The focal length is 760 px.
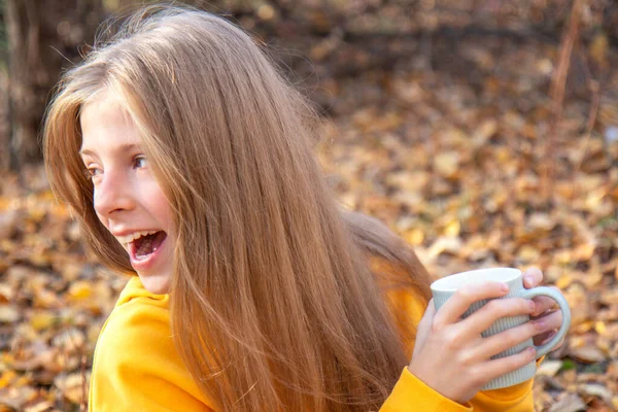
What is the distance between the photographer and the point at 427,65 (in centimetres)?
434

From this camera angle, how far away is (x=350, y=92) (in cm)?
437

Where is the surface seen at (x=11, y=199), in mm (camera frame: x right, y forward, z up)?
(-1250, 3197, 28)

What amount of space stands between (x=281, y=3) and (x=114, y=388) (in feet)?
11.6

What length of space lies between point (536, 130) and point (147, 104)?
2687 mm

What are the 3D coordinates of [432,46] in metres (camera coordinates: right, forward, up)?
(0.70, 4.34, 0.91)

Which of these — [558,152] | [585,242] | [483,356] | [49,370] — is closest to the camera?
[483,356]

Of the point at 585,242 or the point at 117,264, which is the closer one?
the point at 117,264

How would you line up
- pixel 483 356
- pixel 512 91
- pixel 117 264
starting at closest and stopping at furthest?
pixel 483 356, pixel 117 264, pixel 512 91

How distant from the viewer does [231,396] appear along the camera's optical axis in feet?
3.73

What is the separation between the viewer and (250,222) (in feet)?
3.68

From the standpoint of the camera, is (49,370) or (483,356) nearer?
(483,356)

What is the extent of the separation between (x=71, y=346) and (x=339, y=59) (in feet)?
9.37

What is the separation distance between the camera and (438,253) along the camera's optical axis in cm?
244

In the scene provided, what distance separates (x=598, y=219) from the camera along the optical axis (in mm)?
2449

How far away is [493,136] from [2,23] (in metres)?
2.52

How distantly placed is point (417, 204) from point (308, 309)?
5.74 ft

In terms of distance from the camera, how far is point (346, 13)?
4.41 m

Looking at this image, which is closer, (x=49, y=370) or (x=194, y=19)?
(x=194, y=19)

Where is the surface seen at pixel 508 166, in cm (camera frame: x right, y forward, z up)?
(80, 306, 16)

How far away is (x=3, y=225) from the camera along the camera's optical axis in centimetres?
284

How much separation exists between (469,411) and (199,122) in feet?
1.84

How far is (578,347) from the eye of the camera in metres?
1.79
